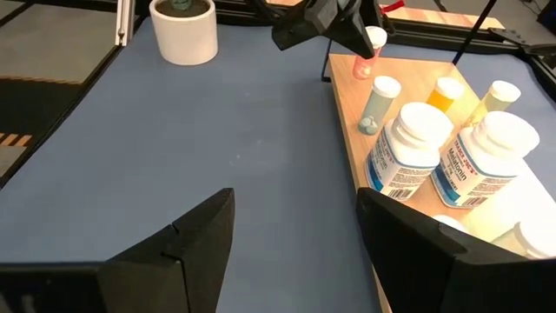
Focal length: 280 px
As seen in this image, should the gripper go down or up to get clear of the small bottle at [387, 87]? Down.
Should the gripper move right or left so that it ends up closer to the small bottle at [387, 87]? Right.
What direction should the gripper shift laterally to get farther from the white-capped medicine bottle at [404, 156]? Left.
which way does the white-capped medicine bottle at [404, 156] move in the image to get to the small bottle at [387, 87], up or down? Up.
